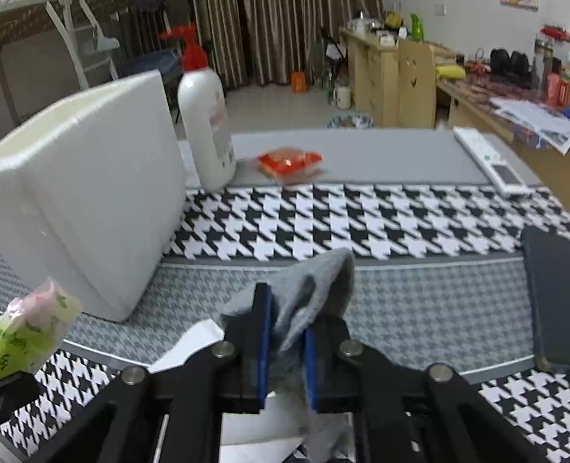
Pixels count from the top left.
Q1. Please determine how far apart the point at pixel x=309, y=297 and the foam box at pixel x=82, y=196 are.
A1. 0.165 m.

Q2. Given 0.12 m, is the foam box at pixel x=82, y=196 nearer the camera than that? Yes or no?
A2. No.

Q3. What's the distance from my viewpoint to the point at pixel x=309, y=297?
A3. 0.099 m.

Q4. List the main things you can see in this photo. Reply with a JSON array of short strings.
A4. ["white box", "white bottle with red pump", "red packet", "grey cloth", "black gripper", "patterned table covering", "white remote-like object", "dark flat object", "green and pink wrapper", "wooden desks", "chair", "curtains"]

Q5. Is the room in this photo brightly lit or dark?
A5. Brightly lit

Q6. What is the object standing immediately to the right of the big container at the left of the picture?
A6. A white pump bottle with a red top

